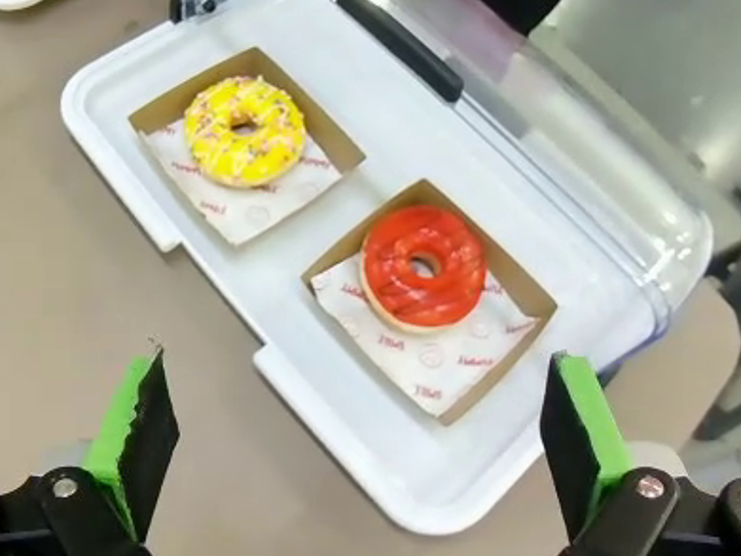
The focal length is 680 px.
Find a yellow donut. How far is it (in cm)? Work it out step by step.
Location: (235, 158)
Edges: (194, 158), (297, 106)
Span in pixels = √((297 - 194)² + (158 - 106)²) = 115 px
True span ≈ 9.2 cm
Depth = focal length × true span / span in pixels = 680 × 9.2 / 115 = 54.4 cm
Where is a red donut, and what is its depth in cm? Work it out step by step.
Location: (415, 300)
Edges: (424, 205), (424, 331)
Span in pixels = 331 - 205 = 126 px
True span ≈ 9.2 cm
Depth = focal length × true span / span in pixels = 680 × 9.2 / 126 = 49.7 cm
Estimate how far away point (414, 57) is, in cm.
36.2
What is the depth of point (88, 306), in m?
0.466
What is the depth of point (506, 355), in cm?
46.5
